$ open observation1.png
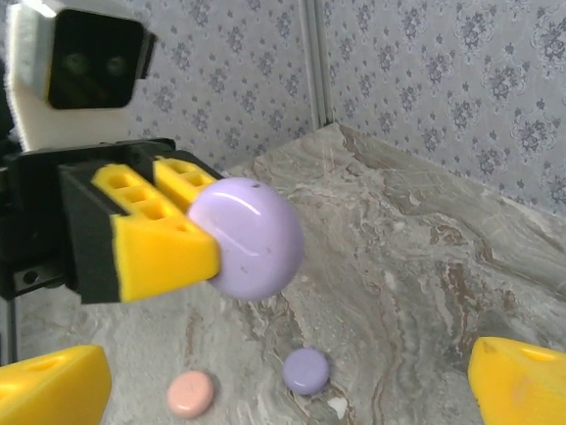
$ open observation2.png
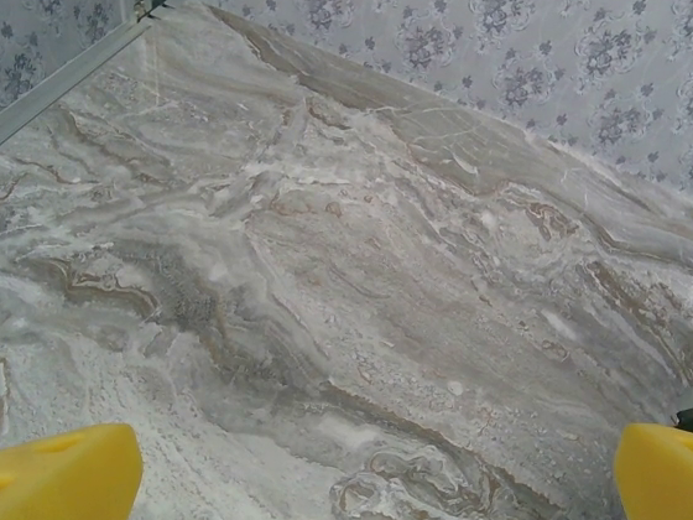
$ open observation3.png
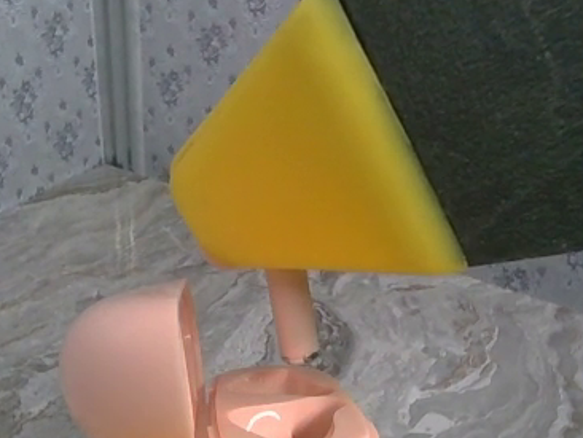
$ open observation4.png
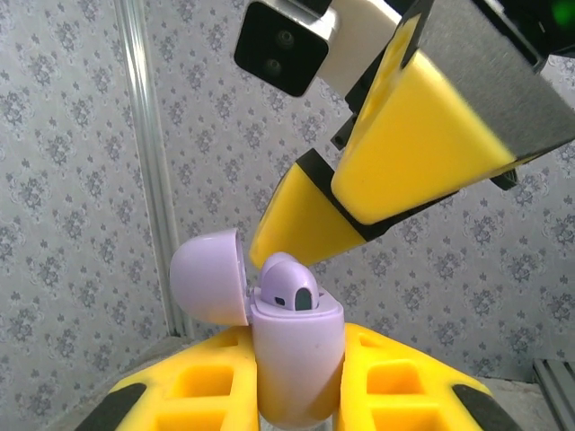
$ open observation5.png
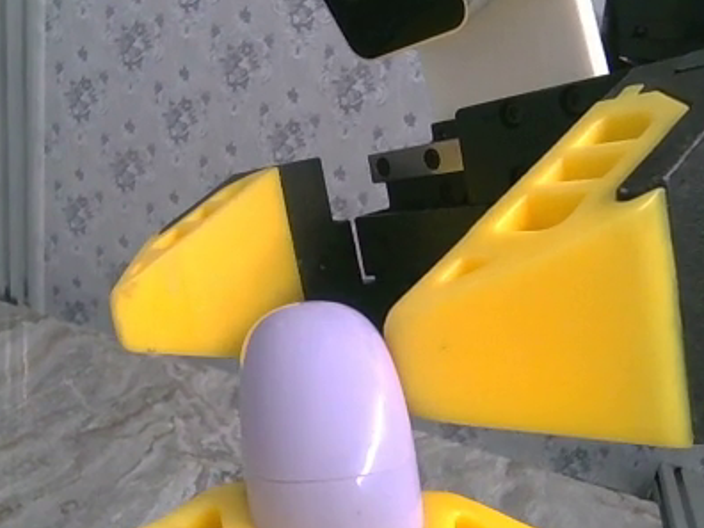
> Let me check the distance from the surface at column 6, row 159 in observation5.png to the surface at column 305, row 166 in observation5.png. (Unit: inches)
26.0 inches
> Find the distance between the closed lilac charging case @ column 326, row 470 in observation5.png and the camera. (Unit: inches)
2.9 inches
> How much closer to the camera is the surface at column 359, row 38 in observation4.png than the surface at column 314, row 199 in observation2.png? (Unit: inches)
9.4 inches
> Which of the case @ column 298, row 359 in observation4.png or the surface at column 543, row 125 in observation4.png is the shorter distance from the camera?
the case @ column 298, row 359 in observation4.png
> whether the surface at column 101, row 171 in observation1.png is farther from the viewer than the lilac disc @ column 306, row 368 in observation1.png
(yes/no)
no
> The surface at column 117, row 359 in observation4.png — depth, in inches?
27.3 inches
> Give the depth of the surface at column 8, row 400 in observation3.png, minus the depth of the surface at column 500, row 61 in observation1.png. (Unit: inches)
-3.7 inches
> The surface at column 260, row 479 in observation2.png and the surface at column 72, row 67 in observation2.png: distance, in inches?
16.5 inches
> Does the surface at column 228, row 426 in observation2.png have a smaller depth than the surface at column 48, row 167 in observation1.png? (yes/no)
no
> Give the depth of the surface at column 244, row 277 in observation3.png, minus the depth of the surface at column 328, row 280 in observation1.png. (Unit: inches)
3.8 inches
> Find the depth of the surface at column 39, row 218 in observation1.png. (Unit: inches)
6.5 inches
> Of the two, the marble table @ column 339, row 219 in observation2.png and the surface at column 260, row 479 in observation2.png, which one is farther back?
the marble table @ column 339, row 219 in observation2.png
